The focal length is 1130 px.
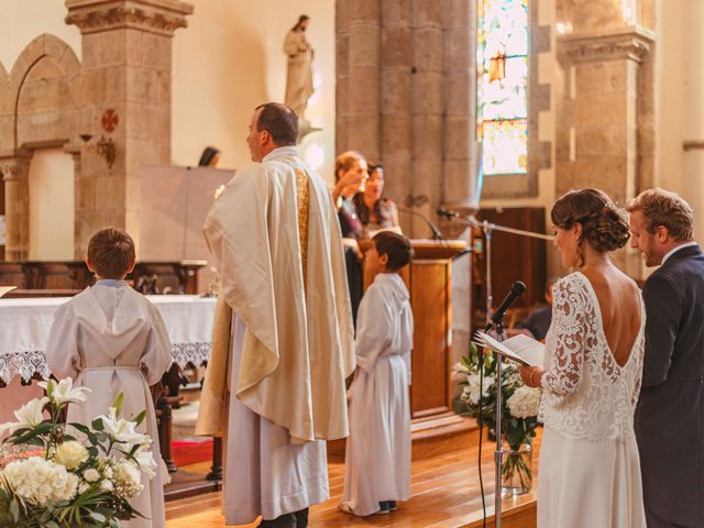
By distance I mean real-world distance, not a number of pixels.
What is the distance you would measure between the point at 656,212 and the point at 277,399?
1.70 meters

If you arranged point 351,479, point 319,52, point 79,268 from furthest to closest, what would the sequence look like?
point 319,52, point 79,268, point 351,479

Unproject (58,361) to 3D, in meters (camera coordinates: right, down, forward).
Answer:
(-1.16, 0.38, 4.48)

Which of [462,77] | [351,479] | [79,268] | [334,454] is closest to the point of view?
[351,479]

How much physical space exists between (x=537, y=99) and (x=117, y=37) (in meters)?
6.97

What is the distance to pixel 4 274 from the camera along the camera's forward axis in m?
13.3

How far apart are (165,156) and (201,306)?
7813mm

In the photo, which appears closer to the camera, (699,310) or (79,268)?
(699,310)

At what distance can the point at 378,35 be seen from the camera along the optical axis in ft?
32.0

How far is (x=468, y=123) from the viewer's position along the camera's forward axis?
32.0 ft

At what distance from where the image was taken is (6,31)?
14938 millimetres

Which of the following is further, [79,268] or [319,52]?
[319,52]

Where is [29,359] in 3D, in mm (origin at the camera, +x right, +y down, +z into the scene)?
(-1523, 449, 5348)

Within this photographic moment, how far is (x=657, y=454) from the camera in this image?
4.35 m

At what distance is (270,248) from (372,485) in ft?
5.82

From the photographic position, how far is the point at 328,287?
4965 mm

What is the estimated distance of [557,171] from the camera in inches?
597

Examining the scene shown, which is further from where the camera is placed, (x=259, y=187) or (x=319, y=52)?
(x=319, y=52)

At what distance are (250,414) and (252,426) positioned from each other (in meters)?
0.05

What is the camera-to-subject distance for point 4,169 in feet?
49.7

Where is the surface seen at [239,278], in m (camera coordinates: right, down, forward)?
(-0.46, 0.06, 4.66)

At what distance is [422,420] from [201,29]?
27.0 feet

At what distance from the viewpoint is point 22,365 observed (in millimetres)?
5312
